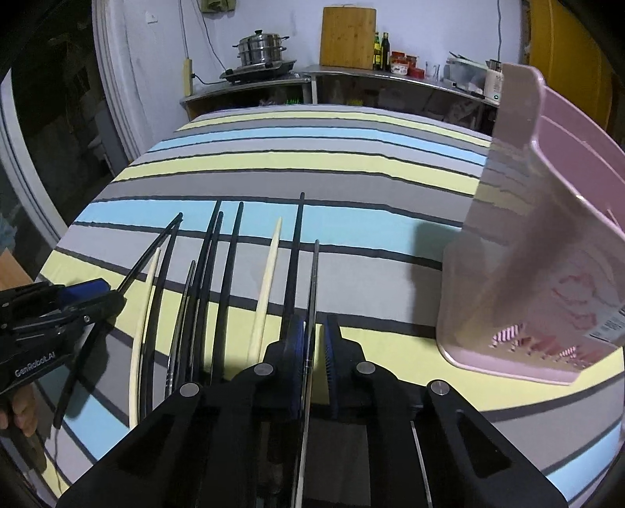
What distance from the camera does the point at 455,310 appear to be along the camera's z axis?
10.9 cm

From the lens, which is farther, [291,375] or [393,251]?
[393,251]

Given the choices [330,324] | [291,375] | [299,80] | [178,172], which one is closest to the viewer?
[291,375]

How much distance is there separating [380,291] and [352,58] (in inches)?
56.96

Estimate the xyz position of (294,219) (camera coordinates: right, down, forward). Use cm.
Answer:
(-1.2, -3.4, 18.8)

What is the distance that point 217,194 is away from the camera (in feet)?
0.73

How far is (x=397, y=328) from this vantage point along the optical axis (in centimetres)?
12.5

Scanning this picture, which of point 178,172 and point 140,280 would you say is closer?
point 140,280

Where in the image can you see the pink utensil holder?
[547,250]

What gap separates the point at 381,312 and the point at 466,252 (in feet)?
0.20

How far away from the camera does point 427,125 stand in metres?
0.36

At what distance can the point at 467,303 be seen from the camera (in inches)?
3.83

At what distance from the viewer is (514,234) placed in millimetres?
61

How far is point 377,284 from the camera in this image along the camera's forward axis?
0.473 feet

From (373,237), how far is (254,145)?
224 millimetres

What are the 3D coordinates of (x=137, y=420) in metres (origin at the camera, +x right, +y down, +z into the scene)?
(-0.103, 0.094, 0.091)

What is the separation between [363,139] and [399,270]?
0.22 metres

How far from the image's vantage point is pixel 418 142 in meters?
0.29
